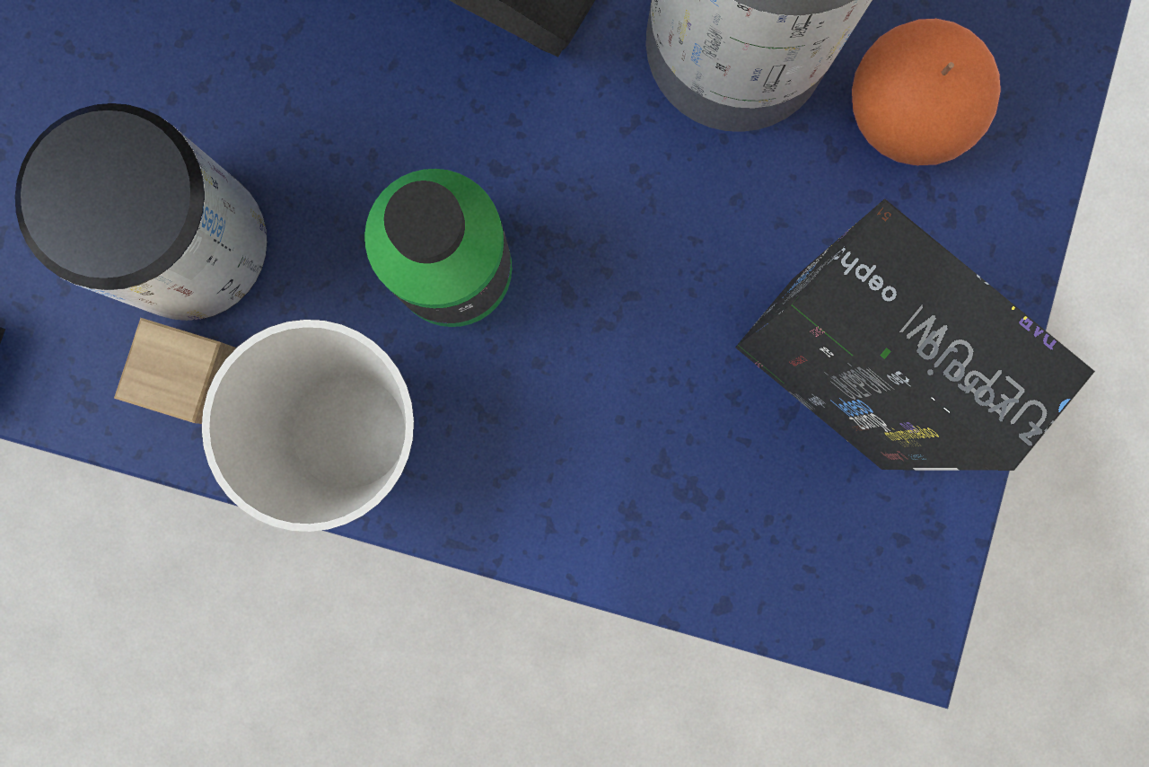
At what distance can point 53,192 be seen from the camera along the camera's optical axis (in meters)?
0.490

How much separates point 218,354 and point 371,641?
83.5cm

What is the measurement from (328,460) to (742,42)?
26.7cm

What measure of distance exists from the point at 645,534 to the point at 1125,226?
3.269 ft

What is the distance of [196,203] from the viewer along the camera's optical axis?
0.491 meters

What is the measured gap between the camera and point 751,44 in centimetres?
48.3

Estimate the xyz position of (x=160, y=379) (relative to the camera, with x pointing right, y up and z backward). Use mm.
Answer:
(-183, 2, -558)

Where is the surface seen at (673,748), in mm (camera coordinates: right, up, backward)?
(105, -387, -1336)

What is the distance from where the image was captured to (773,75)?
518 mm

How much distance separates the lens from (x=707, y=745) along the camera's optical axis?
52.61 inches

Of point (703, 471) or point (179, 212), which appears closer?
point (179, 212)

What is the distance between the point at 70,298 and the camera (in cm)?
59.8

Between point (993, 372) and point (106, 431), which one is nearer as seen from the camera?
point (993, 372)

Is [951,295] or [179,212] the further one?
[179,212]

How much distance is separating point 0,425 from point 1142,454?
1167mm

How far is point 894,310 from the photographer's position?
416 millimetres

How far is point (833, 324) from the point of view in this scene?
0.421 meters
